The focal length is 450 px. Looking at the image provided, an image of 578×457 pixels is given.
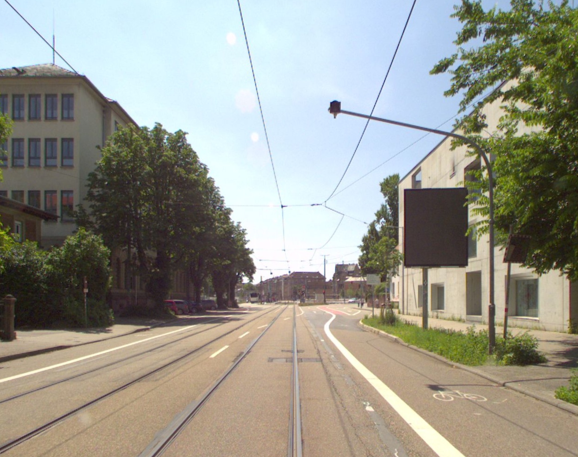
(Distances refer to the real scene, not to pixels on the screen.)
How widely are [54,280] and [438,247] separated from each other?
1942cm

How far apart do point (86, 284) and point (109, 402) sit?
1887 centimetres

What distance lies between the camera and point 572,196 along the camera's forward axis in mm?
10552

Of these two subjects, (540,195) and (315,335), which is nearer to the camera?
(540,195)

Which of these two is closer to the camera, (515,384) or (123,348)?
(515,384)

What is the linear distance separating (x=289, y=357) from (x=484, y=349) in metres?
5.17

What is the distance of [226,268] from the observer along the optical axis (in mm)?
67923

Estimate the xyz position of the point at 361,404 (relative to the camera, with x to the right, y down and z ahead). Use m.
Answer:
(1.05, 2.52, 6.28)

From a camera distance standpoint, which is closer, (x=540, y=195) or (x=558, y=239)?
(x=540, y=195)

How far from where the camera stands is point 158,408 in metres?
6.13

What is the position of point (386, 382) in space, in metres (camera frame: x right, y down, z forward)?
(1.82, 2.84, 8.11)

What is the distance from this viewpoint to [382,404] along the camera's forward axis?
632 cm

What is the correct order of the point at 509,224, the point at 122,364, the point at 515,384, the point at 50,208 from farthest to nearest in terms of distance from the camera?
the point at 50,208 → the point at 509,224 → the point at 122,364 → the point at 515,384

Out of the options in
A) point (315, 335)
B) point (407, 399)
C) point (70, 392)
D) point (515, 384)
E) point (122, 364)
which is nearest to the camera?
point (407, 399)

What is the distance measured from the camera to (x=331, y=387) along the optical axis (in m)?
7.56

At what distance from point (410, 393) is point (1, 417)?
5.98m

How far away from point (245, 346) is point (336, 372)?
6038 millimetres

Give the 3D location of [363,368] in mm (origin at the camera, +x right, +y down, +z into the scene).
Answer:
(1698, 3133, 9877)

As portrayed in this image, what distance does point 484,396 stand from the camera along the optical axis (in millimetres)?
7137

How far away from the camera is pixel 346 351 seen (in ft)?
43.7

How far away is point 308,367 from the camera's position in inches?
396

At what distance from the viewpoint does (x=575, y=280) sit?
572 inches

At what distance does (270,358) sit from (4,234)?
8.43 meters
